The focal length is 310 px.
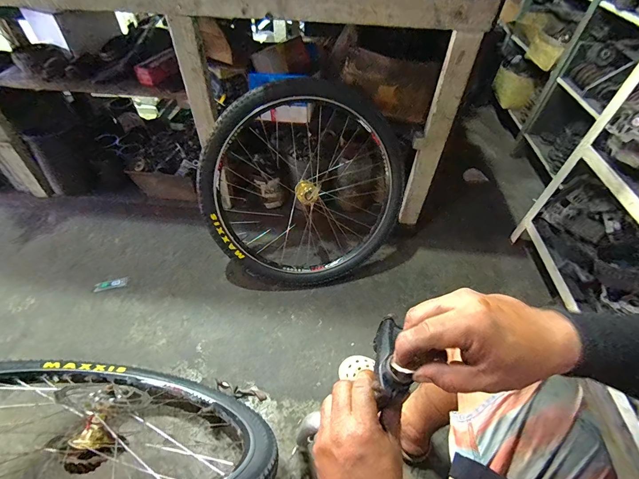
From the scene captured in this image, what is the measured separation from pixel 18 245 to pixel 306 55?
1284 mm

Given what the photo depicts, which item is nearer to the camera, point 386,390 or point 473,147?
point 386,390

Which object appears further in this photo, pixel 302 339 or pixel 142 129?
pixel 142 129

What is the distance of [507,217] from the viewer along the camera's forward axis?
1.425m

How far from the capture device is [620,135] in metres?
0.850

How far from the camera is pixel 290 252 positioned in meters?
1.160

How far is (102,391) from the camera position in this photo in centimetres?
57.1

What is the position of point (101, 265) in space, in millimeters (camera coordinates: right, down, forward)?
(-795, 93, 1144)

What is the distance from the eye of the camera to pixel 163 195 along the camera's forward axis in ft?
3.955

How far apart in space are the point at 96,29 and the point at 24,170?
60.5cm

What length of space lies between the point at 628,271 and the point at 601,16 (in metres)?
1.178

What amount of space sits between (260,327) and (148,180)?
0.700m

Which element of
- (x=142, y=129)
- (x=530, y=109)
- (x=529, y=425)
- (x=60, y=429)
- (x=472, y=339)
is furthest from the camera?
(x=530, y=109)

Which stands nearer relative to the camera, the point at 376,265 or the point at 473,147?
the point at 376,265

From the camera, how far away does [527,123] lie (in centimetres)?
161.0

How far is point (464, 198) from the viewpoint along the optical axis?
1.404m

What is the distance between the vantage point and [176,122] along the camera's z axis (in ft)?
4.097

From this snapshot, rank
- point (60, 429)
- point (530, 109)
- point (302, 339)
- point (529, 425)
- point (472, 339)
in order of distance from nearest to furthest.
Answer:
point (472, 339) → point (529, 425) → point (60, 429) → point (302, 339) → point (530, 109)

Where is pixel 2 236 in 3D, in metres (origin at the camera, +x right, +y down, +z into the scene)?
(-1.221, -0.011, 1.207)

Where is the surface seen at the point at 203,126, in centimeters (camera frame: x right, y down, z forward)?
(-36.8, -36.1, 99.8)

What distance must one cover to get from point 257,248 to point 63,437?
77.5cm

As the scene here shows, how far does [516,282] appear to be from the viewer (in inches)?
46.12

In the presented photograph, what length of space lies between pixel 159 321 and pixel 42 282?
476mm
